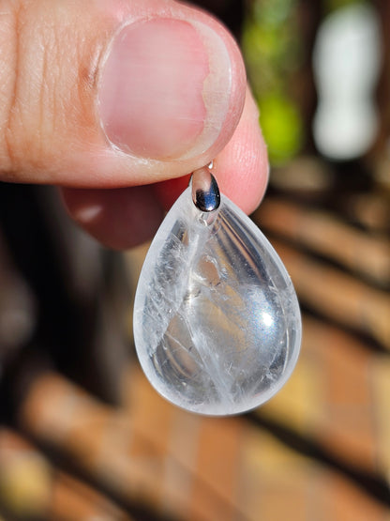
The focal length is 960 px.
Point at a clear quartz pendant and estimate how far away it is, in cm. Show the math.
Location: (215, 307)
Opposite edges: (198, 172), (228, 414)
Span in the image = sqrt((228 - 198)^2 + (414 - 172)^2) = 244 px
Physical span: about 2.9 cm
Distance = focal length * physical span / span in the image = 960 * 2.9 / 244 = 11.4 cm
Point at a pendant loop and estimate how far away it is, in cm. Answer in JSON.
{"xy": [204, 191], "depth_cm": 11.5}
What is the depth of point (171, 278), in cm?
11.5
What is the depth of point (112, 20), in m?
0.115
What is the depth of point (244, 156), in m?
0.133
